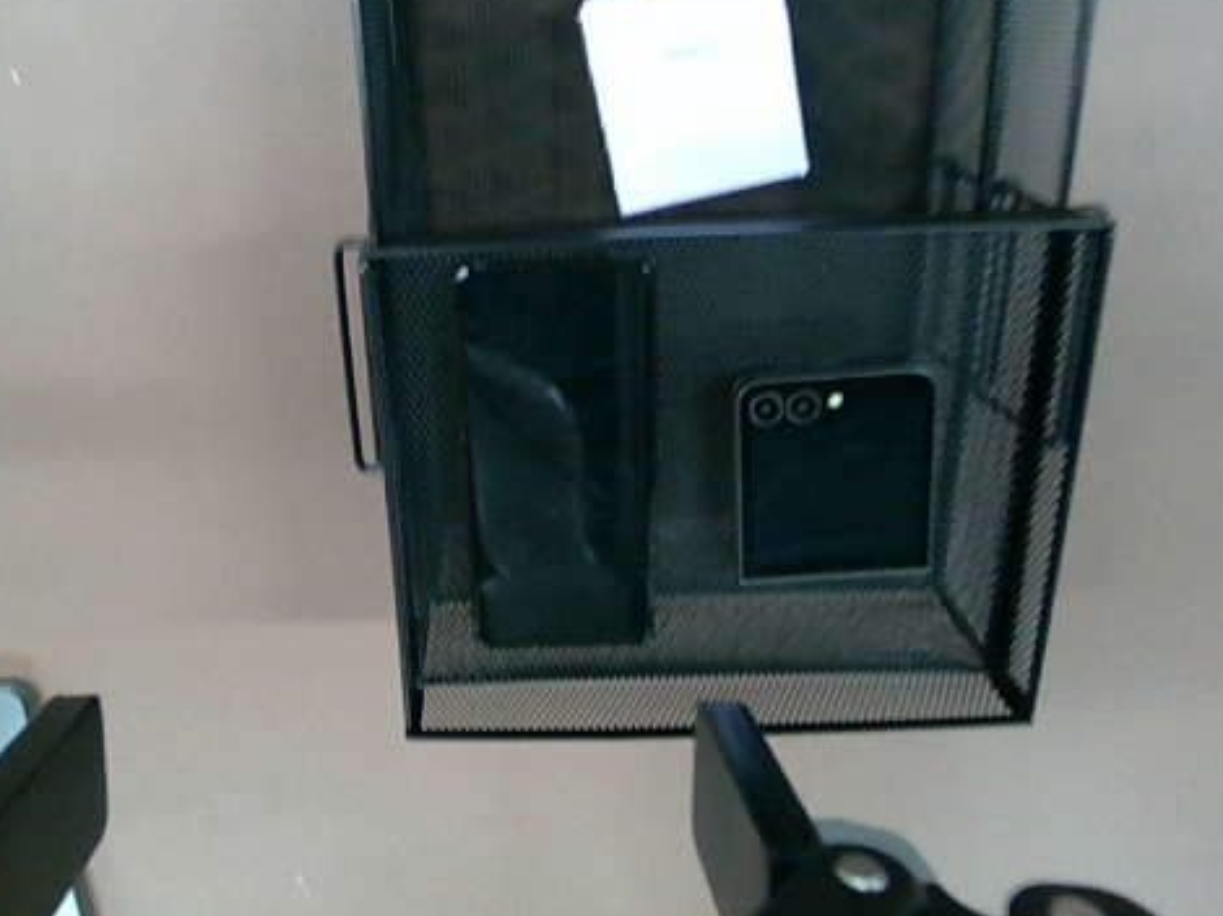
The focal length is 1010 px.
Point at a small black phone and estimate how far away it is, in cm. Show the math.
Pixel: (836, 448)
Edge pixels: (738, 477), (936, 468)
Apparent size = √((936 - 738)² + (477 - 468)²) = 198 px
Actual size ≈ 7.1 cm
Depth = focal length × actual size / apparent size = 1010 × 7.1 / 198 = 36.2 cm
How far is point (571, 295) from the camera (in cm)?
35.2
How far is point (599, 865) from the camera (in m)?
0.612
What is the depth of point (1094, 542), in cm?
52.9
